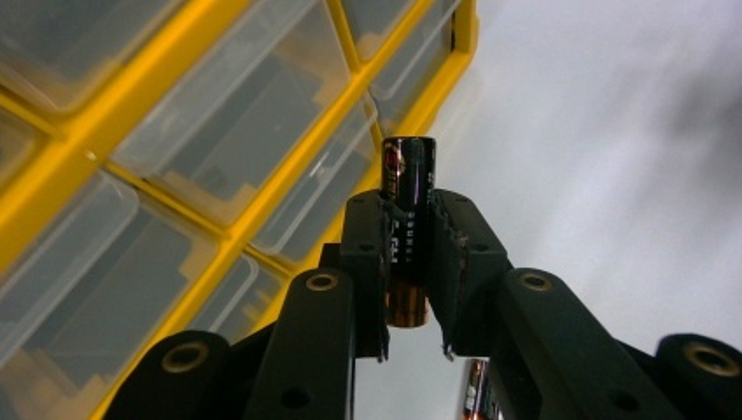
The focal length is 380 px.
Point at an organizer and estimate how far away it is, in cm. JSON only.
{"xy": [200, 114], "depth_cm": 14.0}
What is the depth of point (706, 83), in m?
0.309
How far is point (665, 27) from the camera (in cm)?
33.5
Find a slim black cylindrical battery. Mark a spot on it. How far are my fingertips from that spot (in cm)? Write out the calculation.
Where the fingertips would meet: at (403, 235), depth ≈ 11.4 cm
Slim black cylindrical battery: at (408, 158), depth ≈ 8.6 cm
Ahead = object depth − fingertip depth = 8.6 − 11.4 = -2.8 cm
Right of the fingertips ≈ -0.1 cm
Down from the fingertips ≈ -1.9 cm
Straight-line distance = √(ahead² + right² + down²) = √((-2.8)² + (-0.1)² + (-1.9)²) = 3.4 cm
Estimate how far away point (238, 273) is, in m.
0.212
